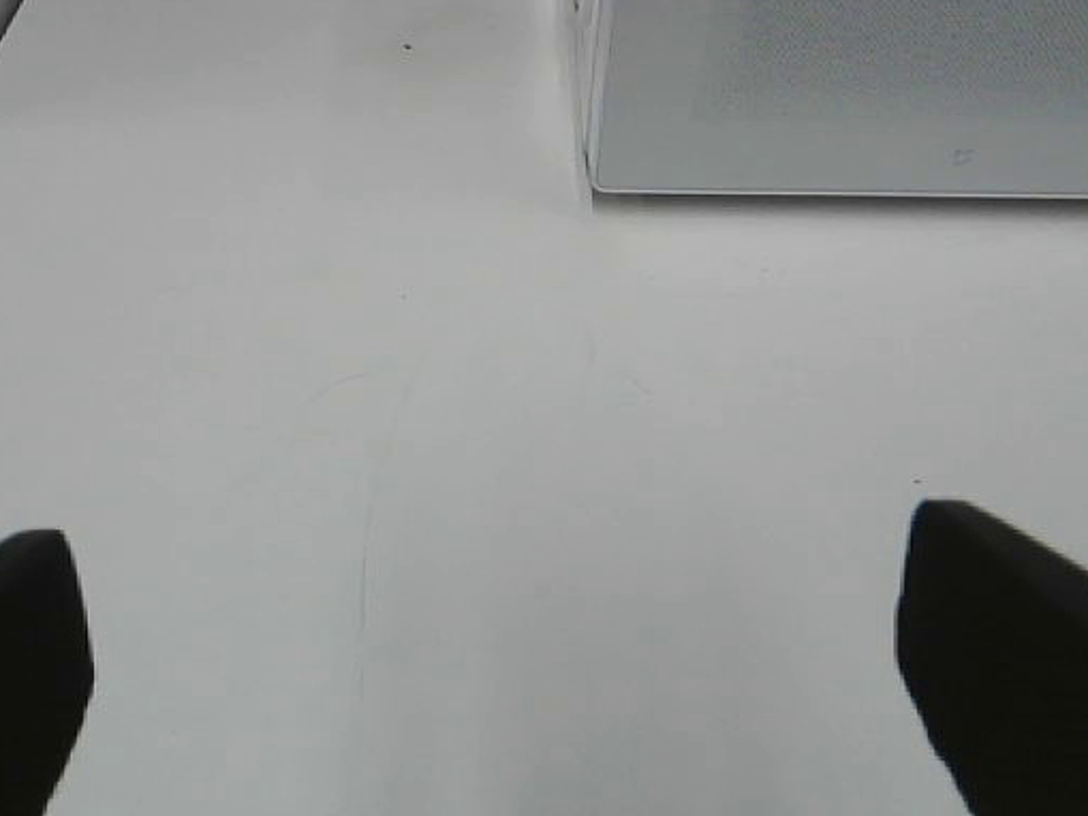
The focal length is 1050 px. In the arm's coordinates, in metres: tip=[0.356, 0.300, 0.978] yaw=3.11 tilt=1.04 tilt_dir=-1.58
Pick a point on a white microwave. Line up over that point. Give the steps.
White microwave: at (849, 43)
Spot straight below the gripper: below the picture
Error right in the picture ~ 0.156 m
Error up in the picture ~ 0.352 m
Picture right, in the arm's axes = (cos(yaw), sin(yaw)) = (cos(3.11), sin(3.11)) = (-1.000, 0.032)
Picture up, in the arm's axes = (-sin(yaw), cos(yaw)) = (-0.032, -1.000)
Move = error right * picture right + error up * picture up = 0.156 * (-1.000, 0.032) + 0.352 * (-0.032, -1.000) = (-0.167, -0.347) m
Target = tip + move = (0.356, 0.300) + (-0.167, -0.347) = (0.189, -0.047) m
Length of the move = sqrt((-0.167)**2 + (-0.347)**2) = 0.385 m
Lined up before the move (within 0.02 m)? 0.385 >= 0.02, so no
